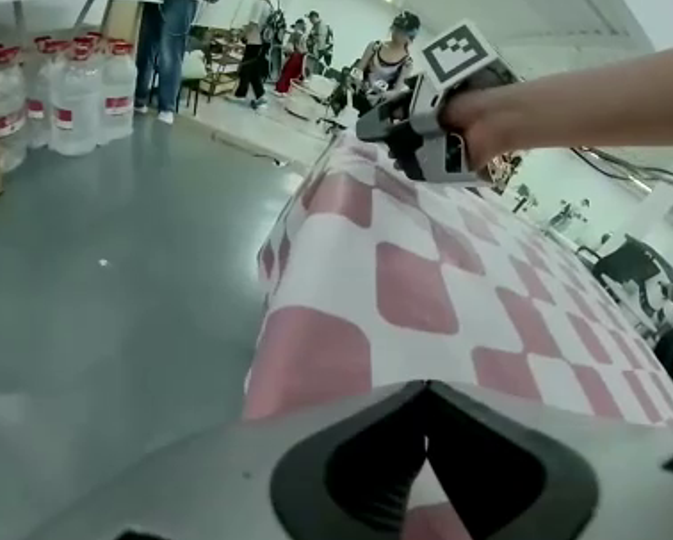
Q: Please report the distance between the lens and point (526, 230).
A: The camera is 479mm from point (526, 230).
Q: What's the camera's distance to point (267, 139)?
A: Around 2838mm.
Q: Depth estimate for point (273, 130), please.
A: Somewhere near 3074mm.
